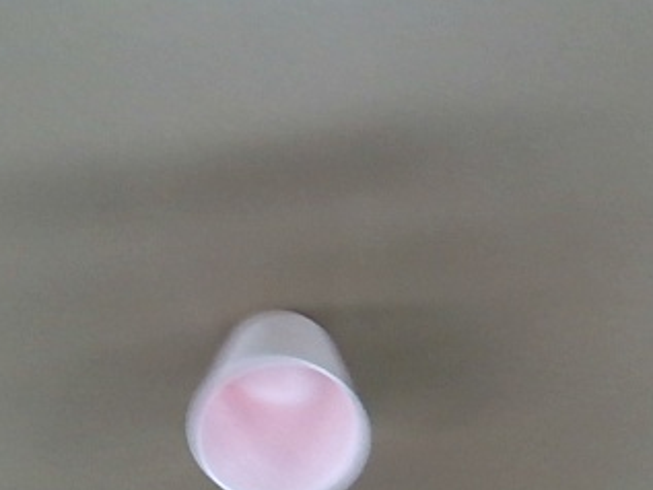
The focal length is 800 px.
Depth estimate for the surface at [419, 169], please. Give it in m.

roughly 0.399m

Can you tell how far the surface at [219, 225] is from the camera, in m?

roughly 0.402m

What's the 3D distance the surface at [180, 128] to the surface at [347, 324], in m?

roughly 0.130m

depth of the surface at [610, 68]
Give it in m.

roughly 0.389m

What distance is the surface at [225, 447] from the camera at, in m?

roughly 0.362m

